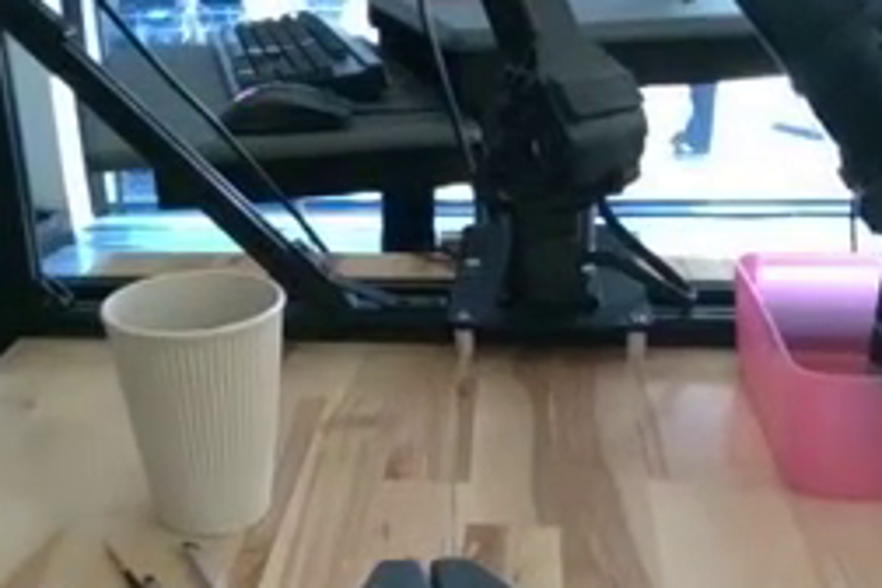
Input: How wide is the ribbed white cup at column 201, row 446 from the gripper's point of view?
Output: 6.7cm
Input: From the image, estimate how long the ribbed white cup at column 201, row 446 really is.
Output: 12.3cm
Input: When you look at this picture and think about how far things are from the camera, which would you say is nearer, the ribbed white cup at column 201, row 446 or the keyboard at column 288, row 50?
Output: the ribbed white cup
